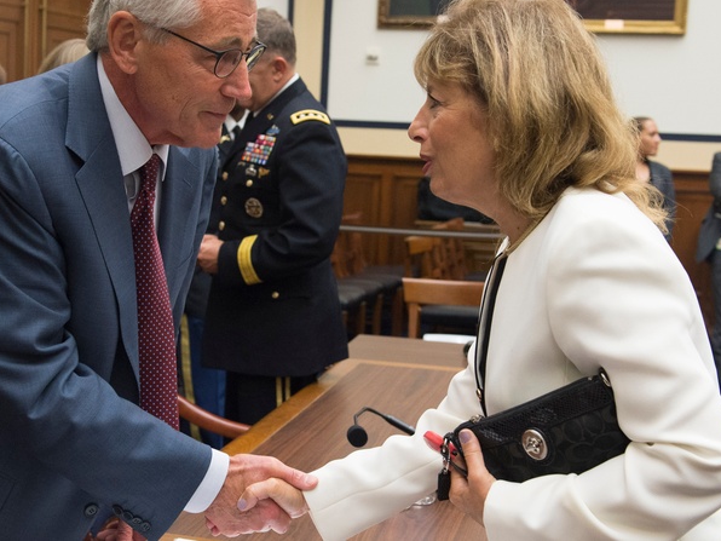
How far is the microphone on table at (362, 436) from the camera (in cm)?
164.3
